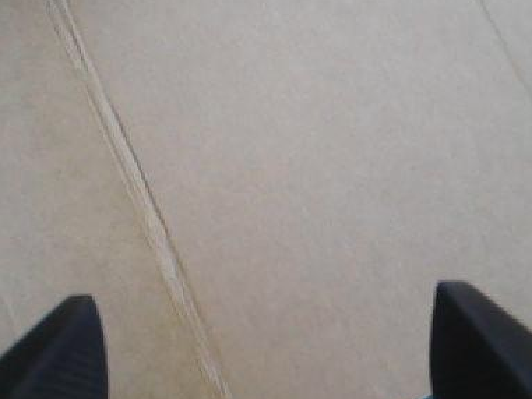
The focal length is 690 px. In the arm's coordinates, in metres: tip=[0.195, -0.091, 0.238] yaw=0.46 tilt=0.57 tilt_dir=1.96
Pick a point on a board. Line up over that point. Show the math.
Board: pixel (309, 137)
Going straight down, the gripper lands at: (249, 317)
Offset right in the image ≈ 0.028 m
Offset up in the image ≈ 0.077 m
Image right, in the arm's axes = (cos(yaw), sin(yaw)) = (cos(0.46), sin(0.46)) = (0.896, 0.444)
Image up, in the arm's axes = (-sin(yaw), cos(yaw)) = (-0.444, 0.896)
Move = offset right · image right + offset up · image up = 0.028 · (0.896, 0.444) + 0.077 · (-0.444, 0.896) = (-0.009, 0.081) m
Target = tip + move = (0.195, -0.091) + (-0.009, 0.081) = (0.186, -0.010) m
Distance to move = √((-0.009)² + 0.081²) = 0.081 m
Lined up before moving (within 0.02 m)? 0.081 ≥ 0.02, so no
